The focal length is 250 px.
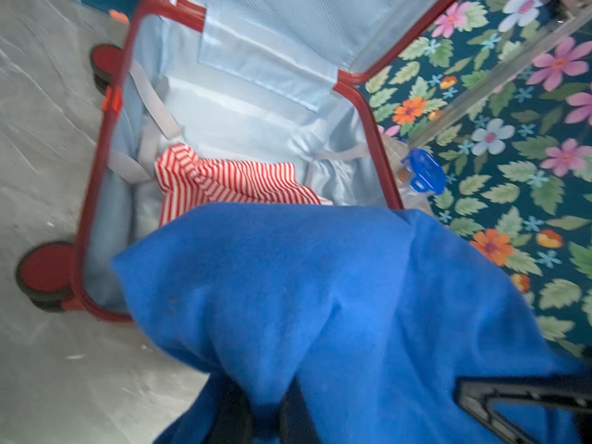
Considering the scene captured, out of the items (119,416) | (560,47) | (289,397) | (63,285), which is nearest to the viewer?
(289,397)

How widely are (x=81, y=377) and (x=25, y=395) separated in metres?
0.043

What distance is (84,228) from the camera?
18.5cm

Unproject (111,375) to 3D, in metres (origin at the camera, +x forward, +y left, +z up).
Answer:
(0.239, 0.194, -0.151)

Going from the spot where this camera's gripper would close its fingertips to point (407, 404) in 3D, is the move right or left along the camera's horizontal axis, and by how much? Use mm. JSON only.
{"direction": "right", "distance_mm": 77}

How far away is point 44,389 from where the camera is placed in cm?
20.8

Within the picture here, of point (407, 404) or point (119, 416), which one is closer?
point (407, 404)

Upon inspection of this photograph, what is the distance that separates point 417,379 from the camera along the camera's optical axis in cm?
16.3

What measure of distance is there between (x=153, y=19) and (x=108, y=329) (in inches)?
15.56

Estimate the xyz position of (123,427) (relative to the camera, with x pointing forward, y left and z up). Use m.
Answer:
(0.229, 0.173, -0.193)

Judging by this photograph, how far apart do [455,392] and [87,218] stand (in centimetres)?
28.8

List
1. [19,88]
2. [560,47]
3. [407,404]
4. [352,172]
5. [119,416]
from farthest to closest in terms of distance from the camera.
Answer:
[560,47] > [352,172] > [19,88] > [119,416] > [407,404]

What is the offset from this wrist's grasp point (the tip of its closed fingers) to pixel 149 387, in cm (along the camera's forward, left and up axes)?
(15.9, 14.8, -11.7)

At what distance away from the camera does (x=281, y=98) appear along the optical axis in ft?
1.618

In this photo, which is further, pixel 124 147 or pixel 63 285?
pixel 124 147

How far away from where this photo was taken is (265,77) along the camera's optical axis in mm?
454

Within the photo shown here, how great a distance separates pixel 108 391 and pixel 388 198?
44.8 centimetres

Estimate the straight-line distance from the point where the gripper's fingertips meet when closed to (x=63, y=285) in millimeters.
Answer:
233

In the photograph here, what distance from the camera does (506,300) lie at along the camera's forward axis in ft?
0.552

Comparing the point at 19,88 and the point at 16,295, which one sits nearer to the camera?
the point at 16,295

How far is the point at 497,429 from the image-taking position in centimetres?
15.1

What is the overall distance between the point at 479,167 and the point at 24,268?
0.910 meters

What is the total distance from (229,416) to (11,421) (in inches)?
11.57

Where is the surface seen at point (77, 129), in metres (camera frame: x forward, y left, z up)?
(0.318, 0.309, 0.122)

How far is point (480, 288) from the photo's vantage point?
17.0 cm

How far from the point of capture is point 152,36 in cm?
34.9

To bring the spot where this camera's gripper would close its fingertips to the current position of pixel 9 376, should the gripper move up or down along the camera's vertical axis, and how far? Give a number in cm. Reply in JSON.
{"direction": "down", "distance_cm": 8.3}
